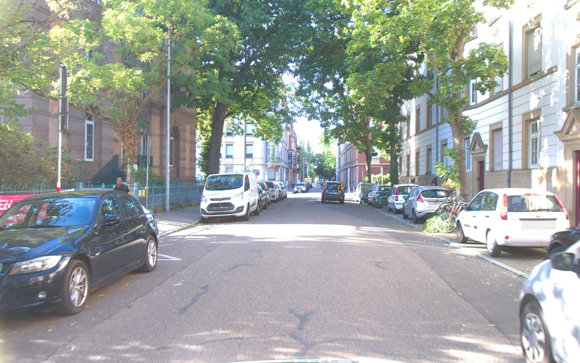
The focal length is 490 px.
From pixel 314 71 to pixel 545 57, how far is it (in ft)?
47.2

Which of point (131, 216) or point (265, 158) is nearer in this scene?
point (131, 216)

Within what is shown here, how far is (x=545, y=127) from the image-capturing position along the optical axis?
54.4ft

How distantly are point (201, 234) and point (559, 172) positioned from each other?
1140 centimetres

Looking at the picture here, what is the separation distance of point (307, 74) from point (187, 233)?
635 inches

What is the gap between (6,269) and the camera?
17.1 feet

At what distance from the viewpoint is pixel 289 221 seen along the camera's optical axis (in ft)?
61.4

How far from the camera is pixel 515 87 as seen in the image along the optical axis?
19017 millimetres

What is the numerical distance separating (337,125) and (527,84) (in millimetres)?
30433

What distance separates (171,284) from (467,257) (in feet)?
21.4

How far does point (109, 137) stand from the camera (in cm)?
2977

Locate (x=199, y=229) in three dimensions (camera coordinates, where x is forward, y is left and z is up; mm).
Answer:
(16787, 3268, -1666)

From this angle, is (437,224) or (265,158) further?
(265,158)

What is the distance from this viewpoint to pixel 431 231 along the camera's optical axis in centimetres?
1619

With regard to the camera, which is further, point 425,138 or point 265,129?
point 265,129

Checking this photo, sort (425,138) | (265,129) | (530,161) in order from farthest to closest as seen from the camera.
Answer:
1. (265,129)
2. (425,138)
3. (530,161)

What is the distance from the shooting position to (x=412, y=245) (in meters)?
12.2

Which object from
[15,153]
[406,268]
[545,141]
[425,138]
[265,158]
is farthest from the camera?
[265,158]

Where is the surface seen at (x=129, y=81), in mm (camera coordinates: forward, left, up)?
(19489, 6596, 3697)

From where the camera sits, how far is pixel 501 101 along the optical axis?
20.5 m

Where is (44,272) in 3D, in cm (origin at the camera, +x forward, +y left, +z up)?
(528, 271, -96)

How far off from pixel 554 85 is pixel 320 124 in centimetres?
3240

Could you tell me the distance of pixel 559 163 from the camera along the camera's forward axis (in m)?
15.8
